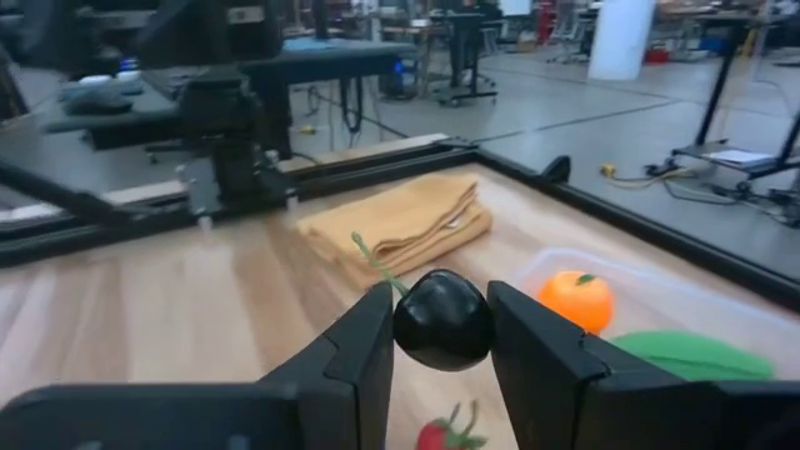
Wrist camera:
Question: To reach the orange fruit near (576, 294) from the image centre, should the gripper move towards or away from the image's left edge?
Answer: Away from

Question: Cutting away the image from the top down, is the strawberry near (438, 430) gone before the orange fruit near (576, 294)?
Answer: No

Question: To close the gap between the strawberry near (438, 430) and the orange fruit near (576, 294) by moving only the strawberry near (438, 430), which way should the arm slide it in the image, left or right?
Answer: Right

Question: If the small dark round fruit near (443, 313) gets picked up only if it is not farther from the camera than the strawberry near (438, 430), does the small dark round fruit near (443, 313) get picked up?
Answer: Yes

